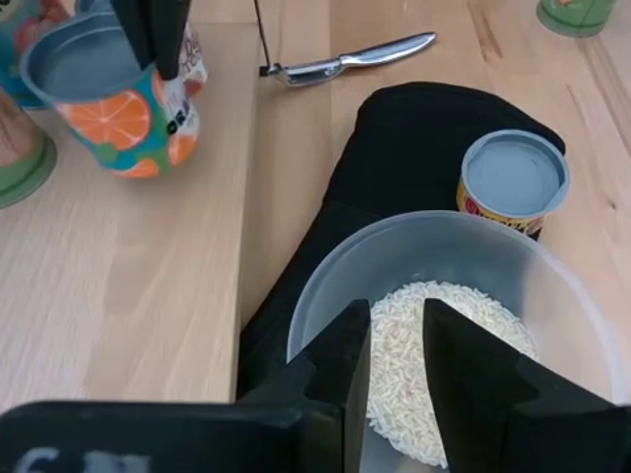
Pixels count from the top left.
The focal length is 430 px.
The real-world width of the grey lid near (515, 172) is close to 6.4 centimetres.
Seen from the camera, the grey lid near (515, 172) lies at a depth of 26.9 centimetres.
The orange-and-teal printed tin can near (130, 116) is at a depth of 20.2 centimetres.
